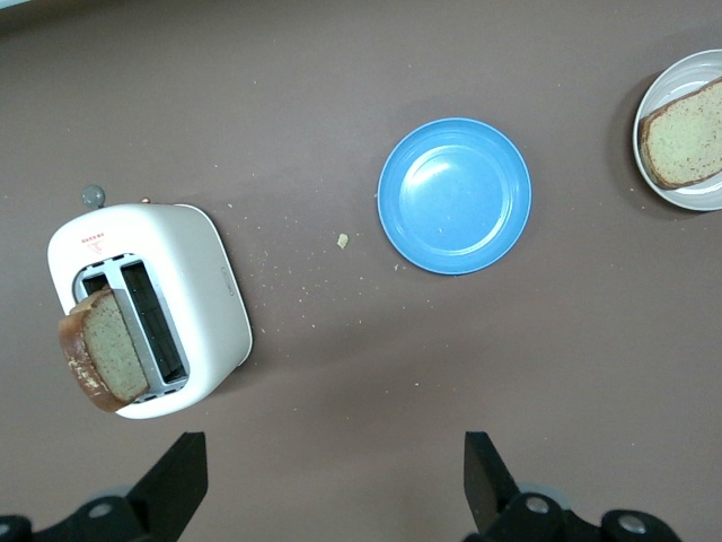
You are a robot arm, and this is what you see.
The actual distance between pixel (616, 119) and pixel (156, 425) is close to 762 millimeters.
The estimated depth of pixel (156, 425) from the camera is 623 millimeters.
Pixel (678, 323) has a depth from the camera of 604 millimeters.
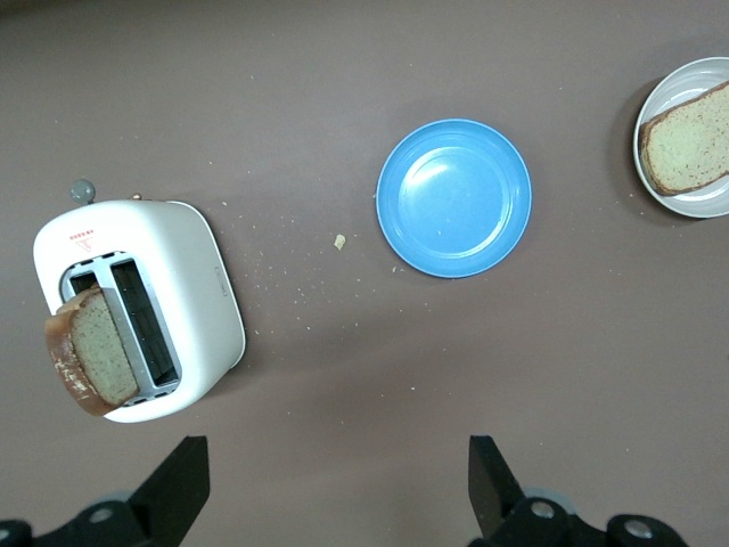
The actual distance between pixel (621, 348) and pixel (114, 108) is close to 748 millimeters.
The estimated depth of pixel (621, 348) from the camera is 613 millimeters.
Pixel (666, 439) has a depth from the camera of 630 millimeters.
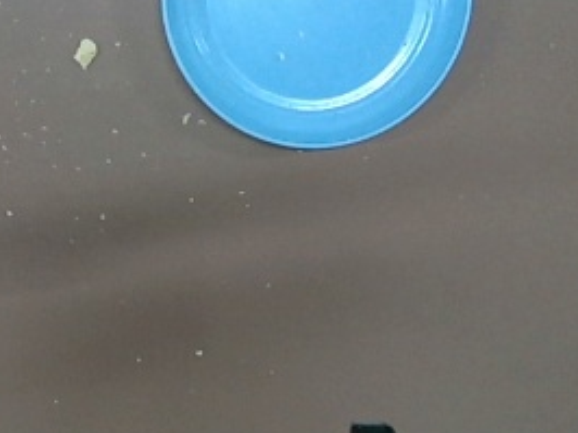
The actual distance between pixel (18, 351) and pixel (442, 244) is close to 308 millimeters.
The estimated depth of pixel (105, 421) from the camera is 613 millimeters.
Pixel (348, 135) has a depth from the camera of 569 millimeters.
